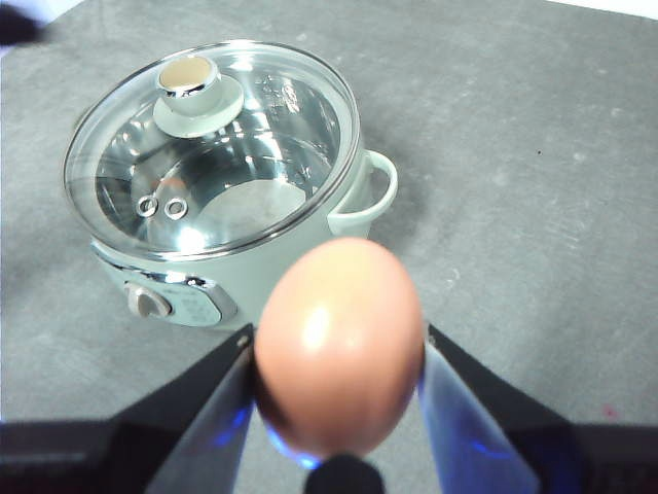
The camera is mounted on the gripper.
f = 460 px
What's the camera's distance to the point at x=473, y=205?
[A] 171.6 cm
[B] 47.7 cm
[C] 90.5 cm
B

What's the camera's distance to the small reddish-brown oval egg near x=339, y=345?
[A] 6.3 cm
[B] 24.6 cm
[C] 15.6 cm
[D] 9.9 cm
D

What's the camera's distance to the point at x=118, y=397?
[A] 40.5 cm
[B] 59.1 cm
A

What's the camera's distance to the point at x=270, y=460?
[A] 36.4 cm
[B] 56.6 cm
A

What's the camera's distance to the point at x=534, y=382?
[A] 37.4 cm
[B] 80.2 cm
A

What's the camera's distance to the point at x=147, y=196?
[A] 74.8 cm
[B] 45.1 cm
B

